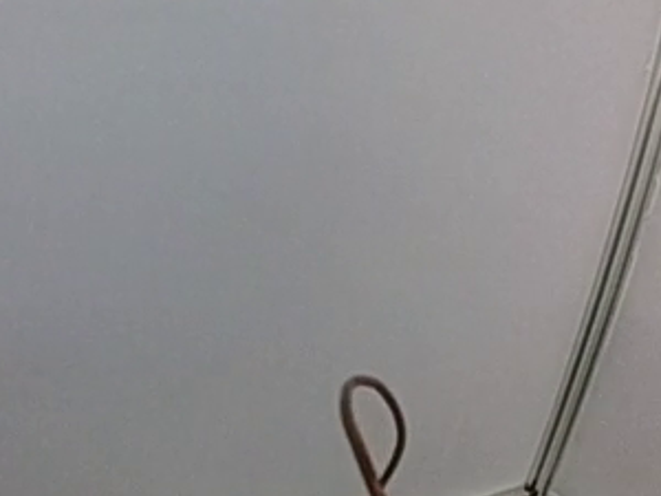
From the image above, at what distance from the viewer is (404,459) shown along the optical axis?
92.2 centimetres

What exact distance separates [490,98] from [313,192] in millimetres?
226

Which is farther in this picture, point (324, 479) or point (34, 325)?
point (324, 479)

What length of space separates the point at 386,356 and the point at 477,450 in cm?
26.0

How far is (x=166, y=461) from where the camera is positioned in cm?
74.0

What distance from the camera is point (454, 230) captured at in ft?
2.69

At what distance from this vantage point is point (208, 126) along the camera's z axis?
2.072 feet

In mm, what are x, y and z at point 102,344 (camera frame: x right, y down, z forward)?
(-209, 90, 658)

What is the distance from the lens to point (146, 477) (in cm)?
73.4

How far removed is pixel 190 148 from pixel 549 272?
0.52m

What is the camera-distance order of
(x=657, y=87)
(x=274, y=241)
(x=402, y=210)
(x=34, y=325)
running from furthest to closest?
(x=657, y=87) → (x=402, y=210) → (x=274, y=241) → (x=34, y=325)

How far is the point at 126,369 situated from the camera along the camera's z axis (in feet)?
2.23

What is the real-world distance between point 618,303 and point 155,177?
0.67 meters

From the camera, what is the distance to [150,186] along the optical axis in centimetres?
62.7

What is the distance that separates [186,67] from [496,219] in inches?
16.39

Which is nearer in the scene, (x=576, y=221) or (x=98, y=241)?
(x=98, y=241)

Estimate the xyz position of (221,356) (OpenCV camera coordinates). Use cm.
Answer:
(-10.8, 10.7, 72.7)

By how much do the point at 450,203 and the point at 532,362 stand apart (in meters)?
0.31

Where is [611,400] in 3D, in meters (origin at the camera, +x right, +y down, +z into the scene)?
(0.395, 0.222, 0.990)

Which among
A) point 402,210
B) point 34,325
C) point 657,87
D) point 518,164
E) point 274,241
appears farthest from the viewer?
point 657,87

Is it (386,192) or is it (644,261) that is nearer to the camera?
(386,192)

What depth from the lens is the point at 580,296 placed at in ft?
3.22

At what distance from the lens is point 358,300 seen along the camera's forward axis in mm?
787
